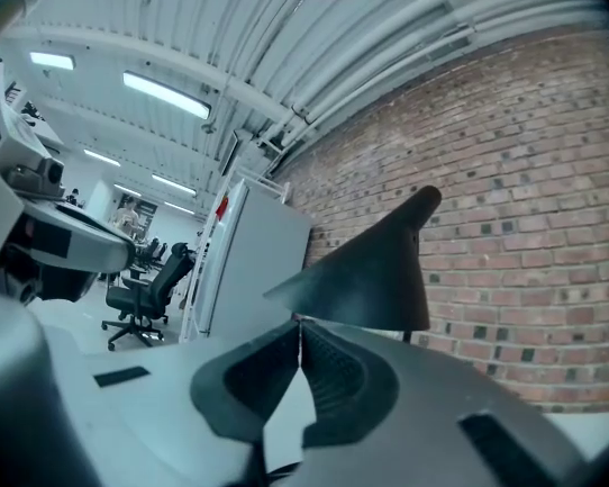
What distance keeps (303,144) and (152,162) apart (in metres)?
4.031

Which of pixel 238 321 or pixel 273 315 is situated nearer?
pixel 238 321

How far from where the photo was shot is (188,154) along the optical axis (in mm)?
2671

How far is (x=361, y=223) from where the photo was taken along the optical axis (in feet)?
2.983

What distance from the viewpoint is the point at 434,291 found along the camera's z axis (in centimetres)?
53.4

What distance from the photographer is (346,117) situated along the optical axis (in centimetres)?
132.6

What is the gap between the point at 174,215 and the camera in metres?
5.321

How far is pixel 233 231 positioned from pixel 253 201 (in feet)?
0.660

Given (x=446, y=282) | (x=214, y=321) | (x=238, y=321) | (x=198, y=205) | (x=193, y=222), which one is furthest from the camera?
(x=193, y=222)

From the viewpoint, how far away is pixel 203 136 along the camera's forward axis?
2.234 m

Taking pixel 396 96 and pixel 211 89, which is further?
pixel 211 89

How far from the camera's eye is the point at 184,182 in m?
3.931

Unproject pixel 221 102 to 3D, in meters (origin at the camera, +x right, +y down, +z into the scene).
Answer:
(-1.046, -1.763, 1.608)

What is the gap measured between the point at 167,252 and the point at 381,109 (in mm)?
7061

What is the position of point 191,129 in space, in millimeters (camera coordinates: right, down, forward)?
(-1829, -1810, 2084)

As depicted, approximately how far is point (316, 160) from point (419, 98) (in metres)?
1.021

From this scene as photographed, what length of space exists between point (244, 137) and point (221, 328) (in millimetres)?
2189

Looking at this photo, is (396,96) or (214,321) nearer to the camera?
(214,321)

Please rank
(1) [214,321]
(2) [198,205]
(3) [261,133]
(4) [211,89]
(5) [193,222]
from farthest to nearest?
(5) [193,222]
(2) [198,205]
(3) [261,133]
(4) [211,89]
(1) [214,321]

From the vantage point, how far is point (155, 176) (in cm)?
313.6

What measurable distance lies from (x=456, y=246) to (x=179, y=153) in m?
4.103

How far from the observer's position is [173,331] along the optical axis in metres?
1.711

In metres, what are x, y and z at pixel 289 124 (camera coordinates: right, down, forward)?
(-0.157, -1.253, 1.541)
